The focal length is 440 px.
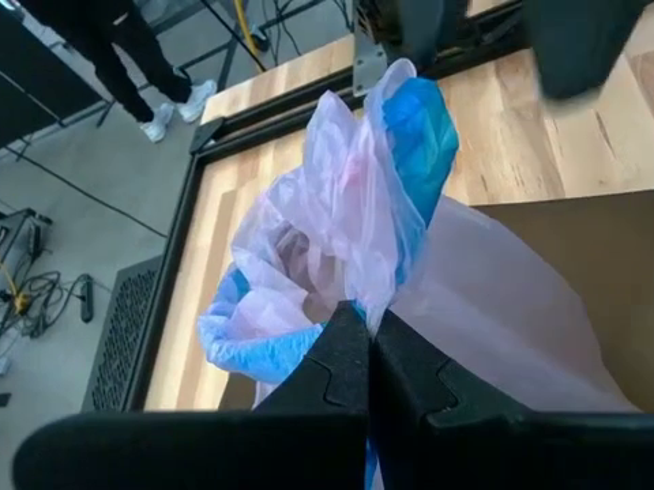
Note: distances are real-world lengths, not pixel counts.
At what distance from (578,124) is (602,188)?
0.08 m

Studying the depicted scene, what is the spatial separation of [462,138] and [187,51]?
9.848 feet

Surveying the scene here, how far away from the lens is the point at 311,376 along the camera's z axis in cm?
6.7

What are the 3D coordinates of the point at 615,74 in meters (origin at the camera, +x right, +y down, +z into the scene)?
(0.300, -0.178, 0.454)

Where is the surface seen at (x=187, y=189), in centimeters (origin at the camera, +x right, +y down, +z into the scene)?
(-22.2, -8.8, 70.4)

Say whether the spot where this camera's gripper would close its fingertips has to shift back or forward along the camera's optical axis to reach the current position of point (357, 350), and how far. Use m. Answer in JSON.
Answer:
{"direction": "back", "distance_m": 0.032}

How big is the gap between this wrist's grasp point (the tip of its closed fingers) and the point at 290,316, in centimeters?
3.1

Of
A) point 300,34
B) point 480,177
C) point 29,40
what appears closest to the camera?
point 480,177

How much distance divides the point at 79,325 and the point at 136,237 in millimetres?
494

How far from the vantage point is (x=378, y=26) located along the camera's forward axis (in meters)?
0.52

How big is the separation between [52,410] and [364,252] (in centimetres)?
222.7

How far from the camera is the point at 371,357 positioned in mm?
82

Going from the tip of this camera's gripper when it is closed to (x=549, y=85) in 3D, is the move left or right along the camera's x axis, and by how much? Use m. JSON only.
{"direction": "right", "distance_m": 0.035}

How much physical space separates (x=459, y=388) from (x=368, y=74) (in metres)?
0.61

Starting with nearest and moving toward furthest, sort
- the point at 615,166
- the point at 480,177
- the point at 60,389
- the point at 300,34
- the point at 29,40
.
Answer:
the point at 615,166 < the point at 480,177 < the point at 60,389 < the point at 300,34 < the point at 29,40

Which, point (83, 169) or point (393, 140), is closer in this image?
point (393, 140)

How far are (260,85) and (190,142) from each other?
1.80 metres

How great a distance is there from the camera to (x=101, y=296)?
211.3 cm

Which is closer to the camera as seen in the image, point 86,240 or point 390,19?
point 390,19

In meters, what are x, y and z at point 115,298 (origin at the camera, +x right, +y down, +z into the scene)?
(-0.493, 0.125, 1.022)

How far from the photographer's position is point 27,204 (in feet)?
10.07

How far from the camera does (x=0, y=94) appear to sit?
3.03 metres

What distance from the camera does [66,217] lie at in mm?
2717

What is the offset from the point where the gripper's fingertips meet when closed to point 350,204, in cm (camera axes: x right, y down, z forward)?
(-0.4, -3.1, 0.9)

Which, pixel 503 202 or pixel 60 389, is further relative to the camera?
pixel 60 389

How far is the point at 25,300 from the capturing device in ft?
7.86

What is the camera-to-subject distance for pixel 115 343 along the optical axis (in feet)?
3.09
